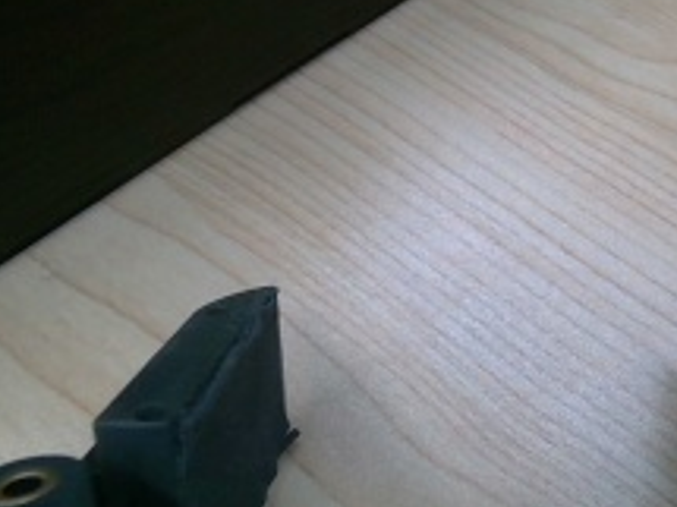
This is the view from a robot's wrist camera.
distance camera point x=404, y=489 About 3.9 inches
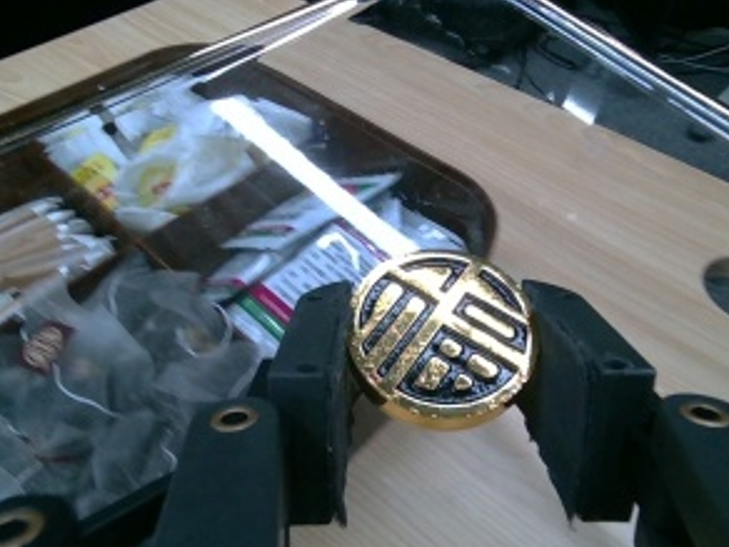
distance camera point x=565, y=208 About 13.2 inches
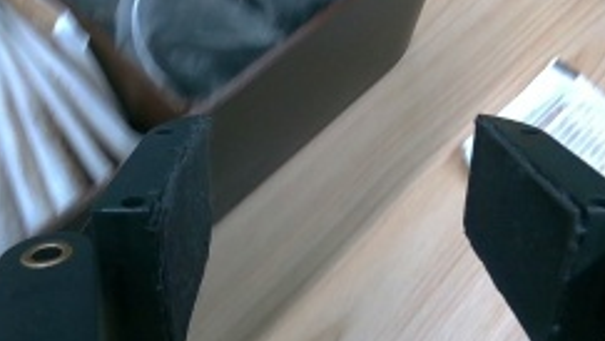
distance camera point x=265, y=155 About 6.3 inches
